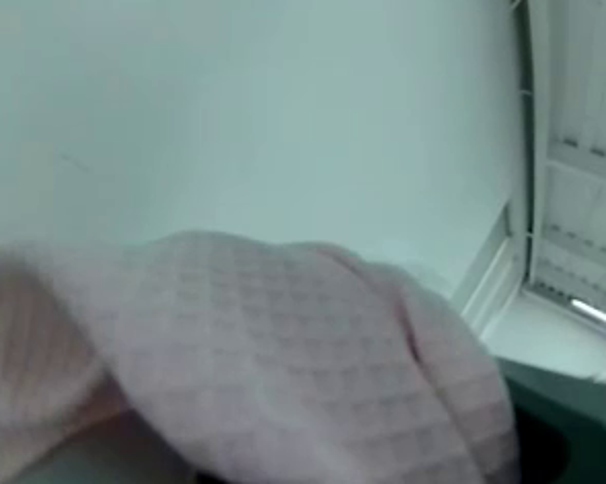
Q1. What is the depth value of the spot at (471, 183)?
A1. roughly 1.626 m

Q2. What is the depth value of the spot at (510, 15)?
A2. roughly 1.091 m

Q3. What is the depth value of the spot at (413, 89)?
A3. roughly 1.002 m

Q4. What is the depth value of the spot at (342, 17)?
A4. roughly 0.721 m

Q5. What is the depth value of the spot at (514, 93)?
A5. roughly 1.475 m

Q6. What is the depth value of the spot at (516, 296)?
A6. roughly 5.290 m

